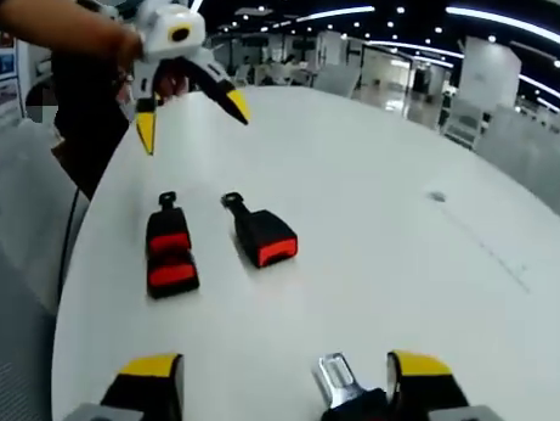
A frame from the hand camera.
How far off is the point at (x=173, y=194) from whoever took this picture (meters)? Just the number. 0.372
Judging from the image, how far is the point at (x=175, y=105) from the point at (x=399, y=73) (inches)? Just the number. 230.1
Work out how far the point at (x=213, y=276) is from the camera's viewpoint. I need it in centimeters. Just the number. 24.7
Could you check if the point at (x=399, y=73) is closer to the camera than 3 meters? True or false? False.
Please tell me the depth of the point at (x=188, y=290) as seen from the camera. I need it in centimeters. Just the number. 22.8
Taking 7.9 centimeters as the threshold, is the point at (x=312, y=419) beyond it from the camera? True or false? True.
